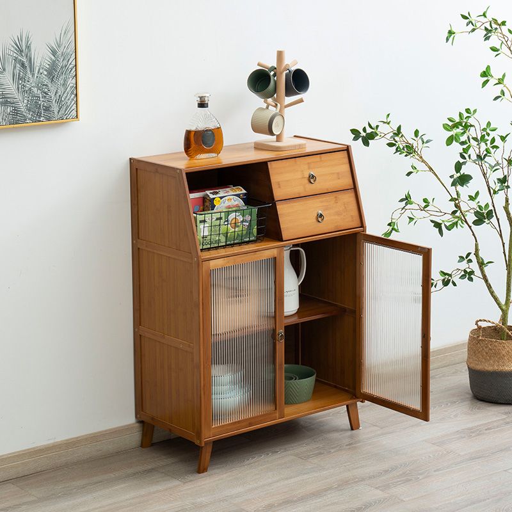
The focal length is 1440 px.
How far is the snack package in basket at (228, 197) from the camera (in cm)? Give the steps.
Edges: (204, 202), (247, 195)
Real size ~ 13.5 cm
Apparent size = sqrt((247 - 204)**2 + (202 - 195)**2) = 44 px
Depth = focal length * real size / apparent size = 1440 * 13.5 / 44 = 441.8 cm
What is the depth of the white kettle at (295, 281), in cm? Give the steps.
Edges: (295, 246), (295, 313)
Real size ~ 22.5 cm
Apparent size = 313 - 246 = 67 px
Depth = focal length * real size / apparent size = 1440 * 22.5 / 67 = 483.6 cm
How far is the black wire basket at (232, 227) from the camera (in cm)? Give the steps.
Edges: (193, 216), (270, 204)
Real size ~ 24.0 cm
Apparent size = sqrt((270 - 193)**2 + (216 - 204)**2) = 78 px
Depth = focal length * real size / apparent size = 1440 * 24.0 / 78 = 443.1 cm
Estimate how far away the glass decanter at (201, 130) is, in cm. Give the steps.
Edges: (200, 94), (204, 158)
Real size ~ 20.1 cm
Apparent size = sqrt((204 - 200)**2 + (158 - 94)**2) = 64 px
Depth = focal length * real size / apparent size = 1440 * 20.1 / 64 = 452.3 cm
